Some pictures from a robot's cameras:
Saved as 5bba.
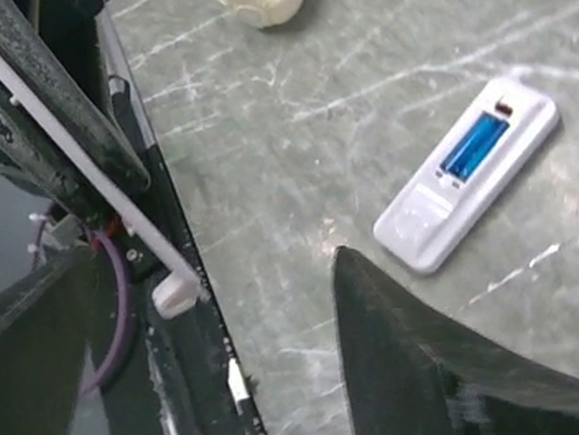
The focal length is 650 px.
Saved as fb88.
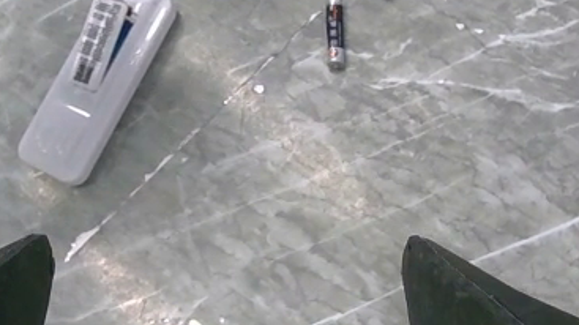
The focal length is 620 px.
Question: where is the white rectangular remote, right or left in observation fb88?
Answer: left

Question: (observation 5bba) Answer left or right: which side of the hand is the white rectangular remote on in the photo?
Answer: right

